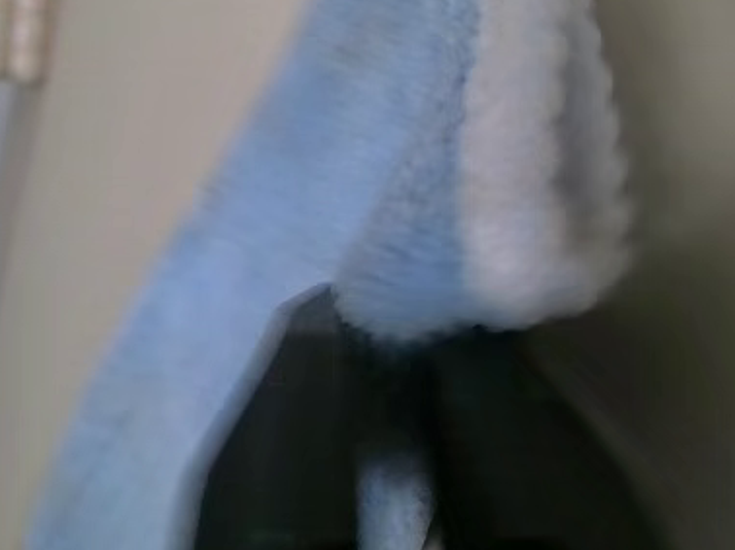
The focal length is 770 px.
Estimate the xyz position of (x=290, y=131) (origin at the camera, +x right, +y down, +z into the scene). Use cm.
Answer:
(-1.4, -2.7, 14.1)

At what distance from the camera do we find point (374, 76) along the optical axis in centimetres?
12.0

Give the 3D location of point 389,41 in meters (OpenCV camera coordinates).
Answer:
(0.003, -0.036, 0.117)

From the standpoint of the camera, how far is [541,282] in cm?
7.3

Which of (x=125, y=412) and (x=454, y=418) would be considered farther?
(x=125, y=412)

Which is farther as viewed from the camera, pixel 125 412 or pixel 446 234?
pixel 125 412

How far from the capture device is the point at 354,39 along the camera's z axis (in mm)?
125

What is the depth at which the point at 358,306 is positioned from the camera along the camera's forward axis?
0.241 feet

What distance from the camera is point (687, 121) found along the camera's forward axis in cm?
8.0

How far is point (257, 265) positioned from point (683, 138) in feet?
0.304

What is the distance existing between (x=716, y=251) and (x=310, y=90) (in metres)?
0.078

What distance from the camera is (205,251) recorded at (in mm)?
179

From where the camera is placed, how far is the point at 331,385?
0.067 meters

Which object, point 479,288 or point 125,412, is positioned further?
point 125,412

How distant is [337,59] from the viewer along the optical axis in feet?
0.424

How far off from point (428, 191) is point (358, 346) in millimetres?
16

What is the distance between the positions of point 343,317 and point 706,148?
0.133 ft
